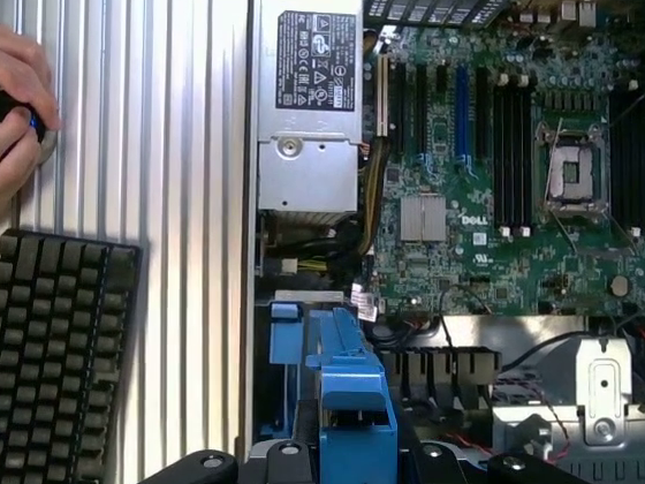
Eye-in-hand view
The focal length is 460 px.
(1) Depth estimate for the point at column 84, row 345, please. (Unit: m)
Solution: 0.391
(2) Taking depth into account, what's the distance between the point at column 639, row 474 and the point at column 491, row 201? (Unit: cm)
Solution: 25.6
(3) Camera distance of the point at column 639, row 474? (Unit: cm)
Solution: 36.5
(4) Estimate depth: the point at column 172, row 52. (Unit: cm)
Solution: 44.5
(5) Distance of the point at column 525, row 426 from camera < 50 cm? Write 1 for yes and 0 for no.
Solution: 1
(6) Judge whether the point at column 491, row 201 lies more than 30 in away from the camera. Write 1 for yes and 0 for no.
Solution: 0
